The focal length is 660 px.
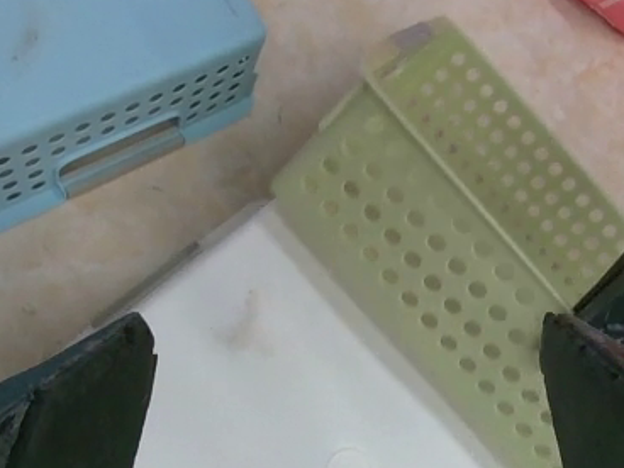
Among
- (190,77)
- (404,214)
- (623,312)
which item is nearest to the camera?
(623,312)

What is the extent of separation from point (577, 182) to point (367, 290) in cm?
14.5

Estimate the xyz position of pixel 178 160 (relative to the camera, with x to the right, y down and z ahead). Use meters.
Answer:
(-0.087, -0.048, 0.439)

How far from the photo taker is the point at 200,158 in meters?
0.44

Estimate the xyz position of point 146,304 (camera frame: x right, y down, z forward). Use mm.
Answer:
(-81, 35, 328)

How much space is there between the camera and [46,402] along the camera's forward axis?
0.10m

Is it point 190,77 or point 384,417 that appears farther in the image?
point 190,77

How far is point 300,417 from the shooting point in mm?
335

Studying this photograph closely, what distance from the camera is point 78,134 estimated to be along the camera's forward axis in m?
0.36

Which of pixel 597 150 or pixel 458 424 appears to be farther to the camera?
pixel 597 150

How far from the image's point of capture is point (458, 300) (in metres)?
0.32

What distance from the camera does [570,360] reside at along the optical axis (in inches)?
4.93

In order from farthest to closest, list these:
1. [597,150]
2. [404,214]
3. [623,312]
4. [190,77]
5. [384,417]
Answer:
[597,150] → [190,77] → [384,417] → [404,214] → [623,312]

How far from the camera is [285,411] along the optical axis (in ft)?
1.09

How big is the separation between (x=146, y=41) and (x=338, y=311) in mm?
178

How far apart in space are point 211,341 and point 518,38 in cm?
38.6

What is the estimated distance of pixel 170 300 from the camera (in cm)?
33.0

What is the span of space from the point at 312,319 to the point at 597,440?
24.4 cm

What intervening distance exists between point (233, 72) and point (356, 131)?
0.13 m

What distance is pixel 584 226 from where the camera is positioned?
38.5 centimetres

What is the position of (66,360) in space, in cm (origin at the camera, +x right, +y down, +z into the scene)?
(-4.2, 2.2, 11.5)

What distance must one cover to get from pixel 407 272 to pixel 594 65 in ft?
1.19

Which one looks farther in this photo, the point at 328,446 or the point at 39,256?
the point at 39,256
